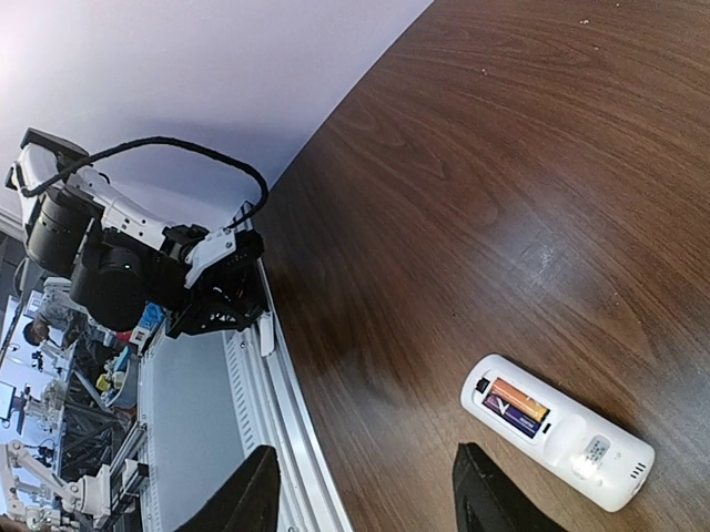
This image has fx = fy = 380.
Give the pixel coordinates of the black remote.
I don't see a black remote.

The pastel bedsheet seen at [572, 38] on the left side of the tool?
This image doesn't seem to have a pastel bedsheet in it.

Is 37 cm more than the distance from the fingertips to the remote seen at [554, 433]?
Yes.

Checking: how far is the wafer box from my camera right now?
I can't spot any wafer box.

